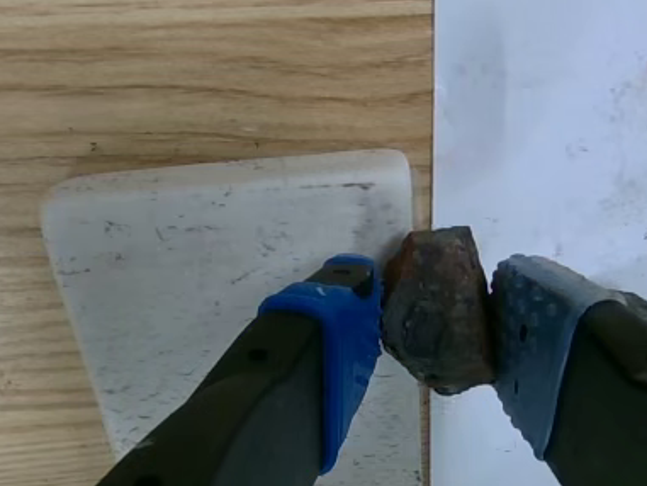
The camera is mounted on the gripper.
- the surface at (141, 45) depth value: 116 millimeters
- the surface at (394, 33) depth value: 116 millimeters
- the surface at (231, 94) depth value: 119 millimeters
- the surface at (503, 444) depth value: 153 millimeters
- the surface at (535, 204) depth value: 129 millimeters
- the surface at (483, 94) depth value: 120 millimeters
